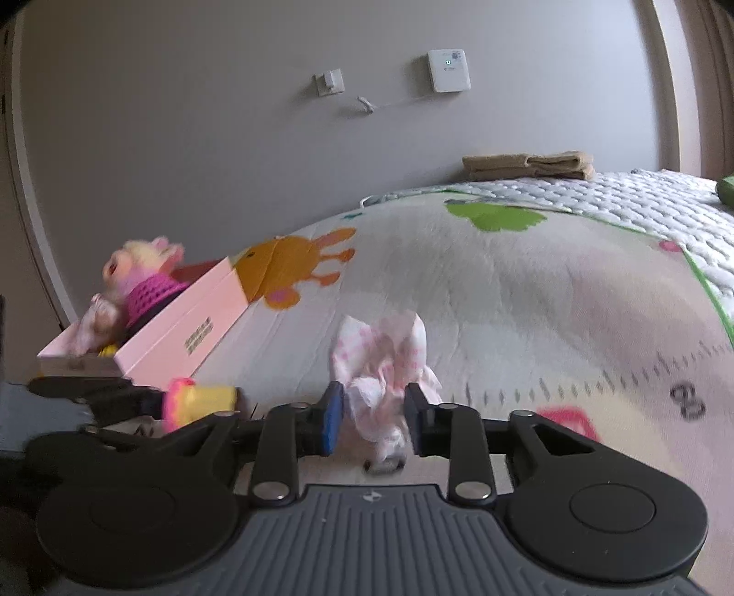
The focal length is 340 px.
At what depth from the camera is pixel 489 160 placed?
3.019 ft

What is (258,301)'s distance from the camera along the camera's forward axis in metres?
0.411

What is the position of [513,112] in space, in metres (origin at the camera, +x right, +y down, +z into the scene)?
(0.501, -0.704, 0.992)

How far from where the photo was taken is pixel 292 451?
7.2 centimetres

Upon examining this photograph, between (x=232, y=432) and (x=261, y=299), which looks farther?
(x=261, y=299)

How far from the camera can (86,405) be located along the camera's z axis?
13.6cm

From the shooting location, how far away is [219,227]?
1.154 meters

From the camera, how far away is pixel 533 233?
1.205ft

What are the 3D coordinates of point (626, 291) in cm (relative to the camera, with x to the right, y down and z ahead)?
(23.0, -1.7, 24.7)

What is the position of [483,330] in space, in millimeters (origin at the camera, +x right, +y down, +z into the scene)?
(89, 16, 264)

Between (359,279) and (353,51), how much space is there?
97.4 centimetres

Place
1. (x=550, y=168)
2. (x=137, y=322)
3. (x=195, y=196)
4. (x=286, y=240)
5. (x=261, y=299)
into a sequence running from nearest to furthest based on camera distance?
(x=137, y=322), (x=261, y=299), (x=286, y=240), (x=550, y=168), (x=195, y=196)

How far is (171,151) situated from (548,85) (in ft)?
4.645

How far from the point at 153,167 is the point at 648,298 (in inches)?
56.70

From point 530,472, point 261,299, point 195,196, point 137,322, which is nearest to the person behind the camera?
point 530,472

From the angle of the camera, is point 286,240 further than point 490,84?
No

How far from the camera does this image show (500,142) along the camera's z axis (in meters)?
1.045

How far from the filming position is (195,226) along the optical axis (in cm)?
114.3

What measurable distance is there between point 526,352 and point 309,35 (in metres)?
1.193

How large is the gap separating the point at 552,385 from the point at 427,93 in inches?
43.42

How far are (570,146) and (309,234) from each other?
44.17 inches

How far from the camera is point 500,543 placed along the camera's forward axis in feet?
0.136

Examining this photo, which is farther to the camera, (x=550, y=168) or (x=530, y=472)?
(x=550, y=168)
